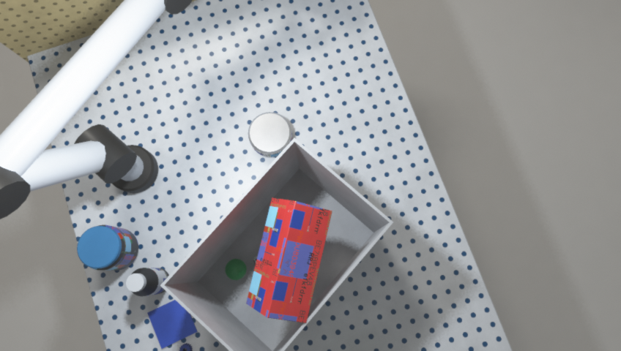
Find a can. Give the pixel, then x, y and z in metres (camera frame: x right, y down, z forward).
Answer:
(269, 134), at (-0.079, -0.080, 0.985)

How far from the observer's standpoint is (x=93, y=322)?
158.1 cm

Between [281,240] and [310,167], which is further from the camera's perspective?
[310,167]

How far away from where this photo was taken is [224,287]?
3.164ft

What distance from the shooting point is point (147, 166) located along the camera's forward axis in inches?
38.44

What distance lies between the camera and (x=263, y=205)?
0.97 meters

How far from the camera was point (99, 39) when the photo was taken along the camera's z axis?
73.9 cm

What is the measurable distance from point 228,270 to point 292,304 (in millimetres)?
240

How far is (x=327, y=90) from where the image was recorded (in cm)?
103.7

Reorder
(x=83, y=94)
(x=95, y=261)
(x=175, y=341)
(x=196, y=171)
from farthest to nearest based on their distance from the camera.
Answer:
(x=196, y=171), (x=175, y=341), (x=95, y=261), (x=83, y=94)

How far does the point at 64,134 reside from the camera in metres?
1.03

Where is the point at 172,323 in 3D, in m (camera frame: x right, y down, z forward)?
(-0.259, 0.278, 0.953)

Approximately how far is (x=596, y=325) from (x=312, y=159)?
125.2 cm

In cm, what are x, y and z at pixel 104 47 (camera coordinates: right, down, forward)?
(-29.9, -18.6, 73.8)

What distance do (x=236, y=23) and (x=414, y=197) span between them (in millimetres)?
516

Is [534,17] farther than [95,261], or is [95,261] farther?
[534,17]

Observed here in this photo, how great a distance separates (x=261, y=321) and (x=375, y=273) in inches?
9.15

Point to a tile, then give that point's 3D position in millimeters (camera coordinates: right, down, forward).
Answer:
[171, 323], at (-260, 278, 953)

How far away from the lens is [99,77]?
73.7 cm
